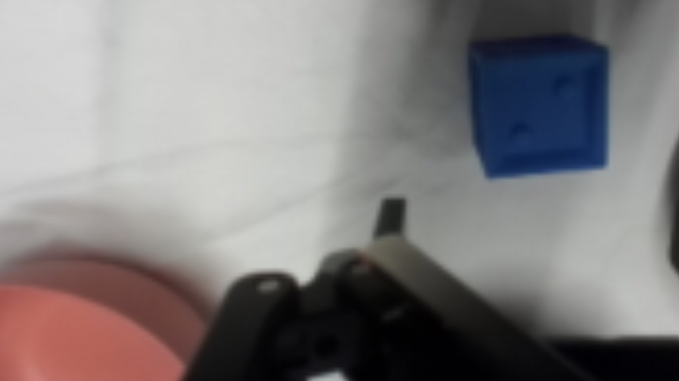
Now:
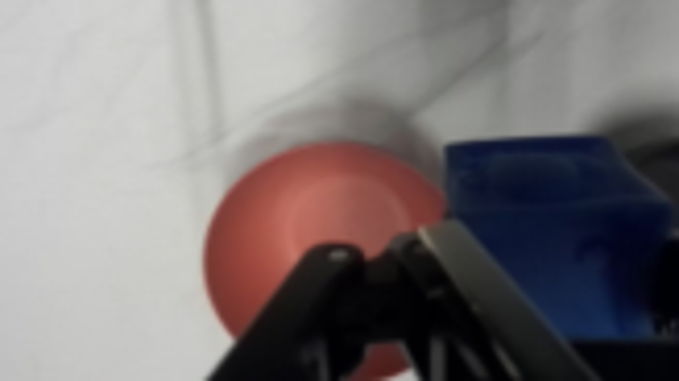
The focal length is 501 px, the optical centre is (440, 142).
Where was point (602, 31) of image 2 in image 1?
[474, 194]
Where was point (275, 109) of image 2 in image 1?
[35, 193]
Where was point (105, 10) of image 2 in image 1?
out of view
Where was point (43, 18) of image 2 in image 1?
out of view
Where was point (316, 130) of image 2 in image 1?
[87, 229]
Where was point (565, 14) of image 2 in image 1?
[431, 164]
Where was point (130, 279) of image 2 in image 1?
out of view
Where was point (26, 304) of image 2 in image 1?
out of view
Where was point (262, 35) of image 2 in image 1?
[29, 99]
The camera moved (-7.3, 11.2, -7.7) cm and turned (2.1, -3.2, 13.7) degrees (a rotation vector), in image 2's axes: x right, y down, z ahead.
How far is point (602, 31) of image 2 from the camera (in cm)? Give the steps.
Match in image 1: (474, 194)
Lens distortion: small
With the camera's turn undone = (474, 194) rotated by (-2.1, 3.2, -13.7) degrees = (516, 200)
Shift in y = 200 − 31 = 169 px
Pixels from centre = 200 − 142 = 58 px
Depth = (focal length × move down − pixels from centre × move ahead) ÷ shift = (501 × 11.2 − 58 × (-7.7)) ÷ 169 = (5611.2 − (-446.6)) ÷ 169 = 6057.8 ÷ 169 = 35.8 cm
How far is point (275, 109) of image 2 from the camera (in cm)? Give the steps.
Match in image 1: (35, 193)
Lens distortion: small
With the camera's turn undone = (35, 193) rotated by (-2.1, 3.2, -13.7) degrees = (101, 297)
Shift in y = 297 − 109 = 188 px
Pixels from centre = 297 − 142 = 155 px
Depth = (focal length × move down − pixels from centre × move ahead) ÷ shift = (501 × 11.2 − 155 × (-7.7)) ÷ 188 = (5611.2 − (-1193.5)) ÷ 188 = 6804.7 ÷ 188 = 36.2 cm
